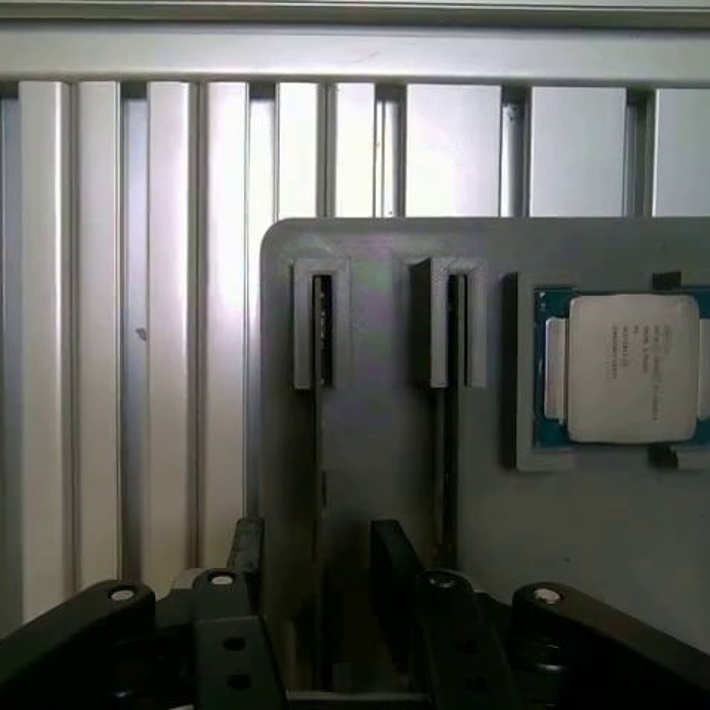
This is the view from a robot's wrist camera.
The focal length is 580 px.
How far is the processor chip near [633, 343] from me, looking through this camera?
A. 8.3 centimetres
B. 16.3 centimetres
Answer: B
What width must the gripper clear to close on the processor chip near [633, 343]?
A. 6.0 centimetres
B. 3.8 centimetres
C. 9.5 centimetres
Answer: B
